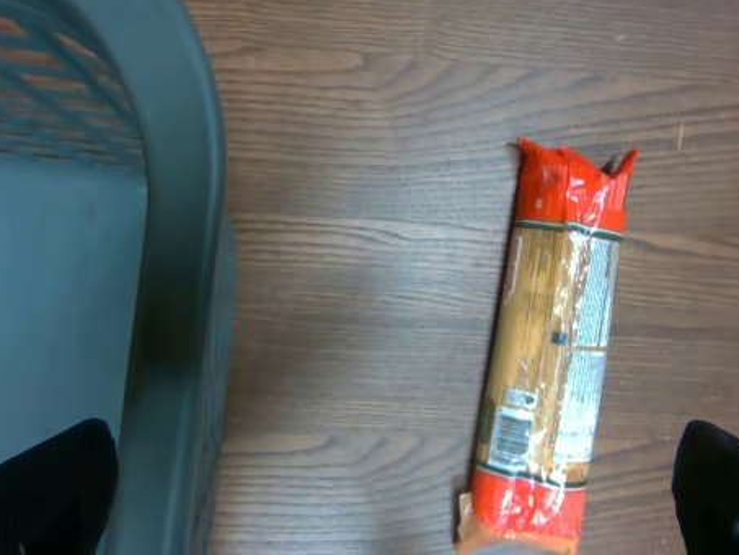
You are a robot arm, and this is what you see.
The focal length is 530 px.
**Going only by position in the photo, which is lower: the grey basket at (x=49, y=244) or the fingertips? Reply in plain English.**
In the photo, the fingertips appear lower than the grey basket at (x=49, y=244).

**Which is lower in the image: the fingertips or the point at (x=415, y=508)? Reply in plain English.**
In the image, the point at (x=415, y=508) appears lower than the fingertips.

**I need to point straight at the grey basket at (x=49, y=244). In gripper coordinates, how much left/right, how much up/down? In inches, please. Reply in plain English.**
In the gripper's own frame, pointing the fingers straight at the grey basket at (x=49, y=244) calls for a shift of 9.1 inches to the left and 2.9 inches down.

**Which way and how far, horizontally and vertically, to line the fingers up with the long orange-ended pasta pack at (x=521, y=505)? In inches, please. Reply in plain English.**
Adjust 3.8 inches to the right and 9.8 inches down.

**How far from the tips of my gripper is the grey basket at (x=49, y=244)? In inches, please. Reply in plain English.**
13.9 inches.

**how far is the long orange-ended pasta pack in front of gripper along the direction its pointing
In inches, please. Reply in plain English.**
About 7.6 inches along the axis.

